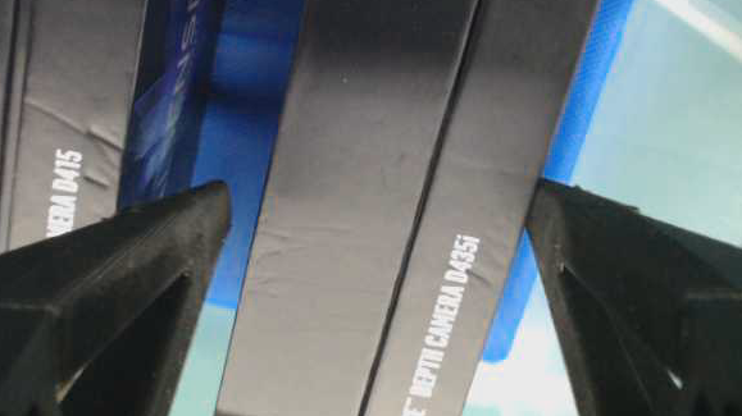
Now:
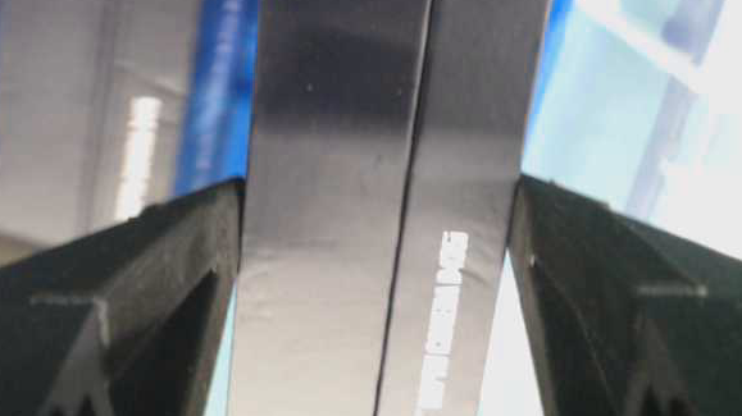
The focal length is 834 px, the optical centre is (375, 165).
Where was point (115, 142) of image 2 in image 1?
[37, 206]
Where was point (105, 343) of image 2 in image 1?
on the gripper
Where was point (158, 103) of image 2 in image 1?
[89, 153]
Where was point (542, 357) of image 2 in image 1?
moved
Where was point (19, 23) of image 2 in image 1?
out of view
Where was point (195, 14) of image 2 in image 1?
[138, 34]
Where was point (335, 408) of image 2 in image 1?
out of view
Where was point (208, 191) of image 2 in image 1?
on the gripper
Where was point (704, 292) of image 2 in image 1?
on the gripper
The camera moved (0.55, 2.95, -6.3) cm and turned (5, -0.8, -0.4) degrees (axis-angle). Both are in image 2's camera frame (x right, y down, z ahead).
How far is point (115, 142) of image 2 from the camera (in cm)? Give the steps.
Same point in image 1: (37, 206)
Lens distortion: small
Corrected for the turn = (37, 206) rotated by (-5, 0.8, 0.4) degrees = (47, 277)
Parallax in y = 277 - 142 = 135 px
Pixels from centre = 277 - 165 = 112 px
Depth = (focal length × move down - pixels from centre × move ahead) / parallax = (834 × 2.95 - 112 × (-6.3)) / 135 = (2460.3 - (-705.6)) / 135 = 3165.9 / 135 = 23.5 cm
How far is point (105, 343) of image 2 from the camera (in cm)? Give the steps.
Same point in image 1: it moves with the camera, so can't triangulate
Depth ≈ 9.6 cm
